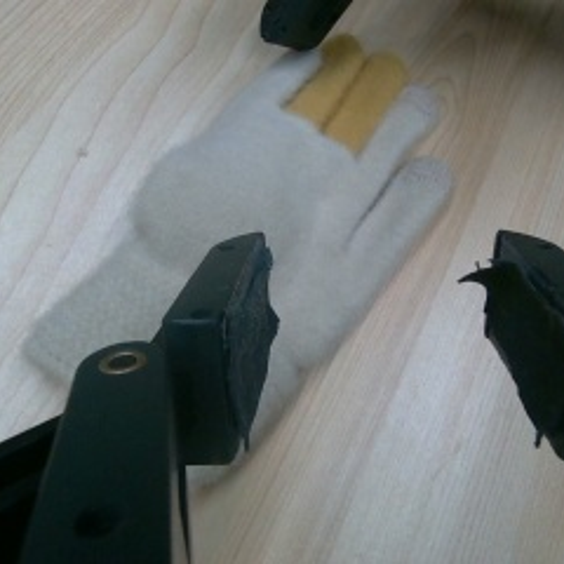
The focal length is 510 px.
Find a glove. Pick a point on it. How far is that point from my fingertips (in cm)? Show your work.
Where the fingertips would meet: at (391, 311), depth: about 11.2 cm
Glove: at (294, 172), depth: about 20.0 cm
Ahead = object depth - fingertip depth = 20.0 - 11.2 = 8.8 cm
Right of the fingertips: about -3.0 cm
Down from the fingertips: about -4.9 cm
Straight-line distance = sqrt(ahead^2 + right^2 + down^2) = sqrt(8.8^2 + (-3.0)^2 + (-4.9)^2) = 10.5 cm
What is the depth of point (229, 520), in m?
0.162
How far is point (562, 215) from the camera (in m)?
0.241
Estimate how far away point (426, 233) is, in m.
0.219
